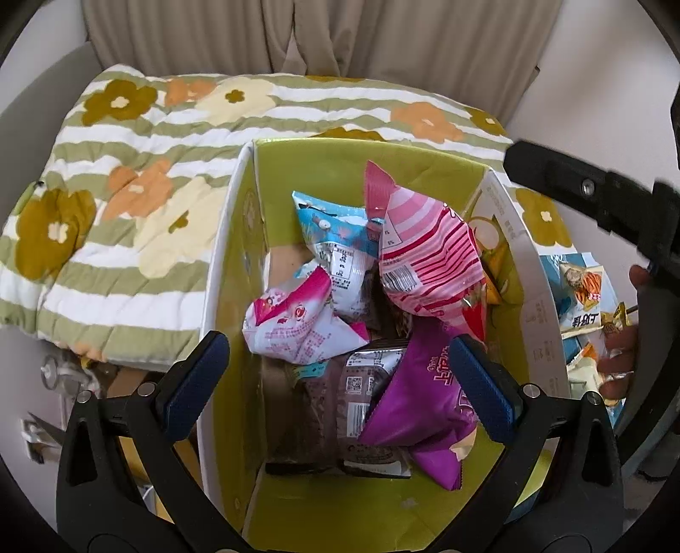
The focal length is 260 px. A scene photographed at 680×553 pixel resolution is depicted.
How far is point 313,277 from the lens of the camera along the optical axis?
15.6 centimetres

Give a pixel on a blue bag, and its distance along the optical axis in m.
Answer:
[336,230], 0.204 m

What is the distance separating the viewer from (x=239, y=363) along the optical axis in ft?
0.523

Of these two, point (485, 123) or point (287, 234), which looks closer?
point (287, 234)

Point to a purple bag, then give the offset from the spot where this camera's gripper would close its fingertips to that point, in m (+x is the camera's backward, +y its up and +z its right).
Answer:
[425,396], offset (-0.007, -0.048, 0.053)

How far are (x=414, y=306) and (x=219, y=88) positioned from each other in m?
0.950

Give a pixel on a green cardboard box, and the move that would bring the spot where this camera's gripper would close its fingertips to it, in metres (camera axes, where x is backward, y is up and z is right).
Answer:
(322, 164), offset (-0.095, 0.121, -0.014)

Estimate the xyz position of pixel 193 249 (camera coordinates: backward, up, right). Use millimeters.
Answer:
(-464, 23, -289)

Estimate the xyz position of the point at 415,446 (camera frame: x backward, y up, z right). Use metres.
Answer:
(-0.143, -0.129, 0.053)

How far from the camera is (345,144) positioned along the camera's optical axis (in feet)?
0.703

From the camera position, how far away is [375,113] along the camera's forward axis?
0.779 meters

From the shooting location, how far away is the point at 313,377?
0.537 feet

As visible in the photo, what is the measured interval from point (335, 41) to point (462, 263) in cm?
112.7

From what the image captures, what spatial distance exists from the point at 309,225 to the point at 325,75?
106.4 centimetres

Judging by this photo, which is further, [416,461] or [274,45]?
[274,45]

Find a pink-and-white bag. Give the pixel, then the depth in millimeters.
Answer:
(298, 328), 155 millimeters

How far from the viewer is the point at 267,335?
157mm

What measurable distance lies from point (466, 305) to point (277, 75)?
3.367ft

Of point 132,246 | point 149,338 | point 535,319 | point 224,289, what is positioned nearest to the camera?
point 224,289

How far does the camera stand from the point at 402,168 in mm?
241

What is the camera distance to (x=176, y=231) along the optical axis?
1.559 feet

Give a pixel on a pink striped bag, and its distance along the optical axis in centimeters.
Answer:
(429, 260), 14.1 centimeters
